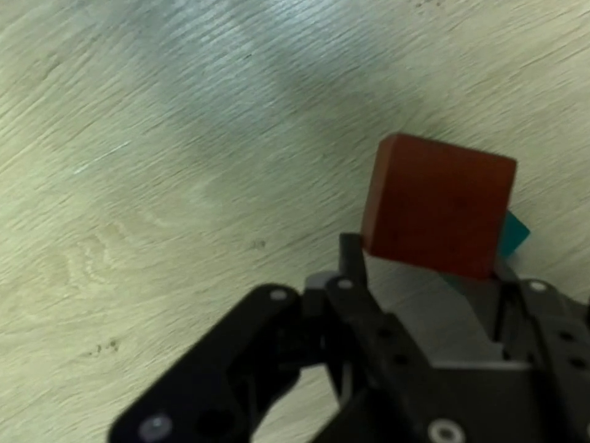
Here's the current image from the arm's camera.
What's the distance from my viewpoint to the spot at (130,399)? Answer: about 32.3 cm
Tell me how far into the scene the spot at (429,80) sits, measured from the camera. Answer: about 26.8 cm
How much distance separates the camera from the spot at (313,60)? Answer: about 27.1 cm
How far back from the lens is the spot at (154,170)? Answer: about 29.0 cm
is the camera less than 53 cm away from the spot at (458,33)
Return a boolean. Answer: true
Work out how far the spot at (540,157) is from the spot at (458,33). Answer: about 9.1 cm
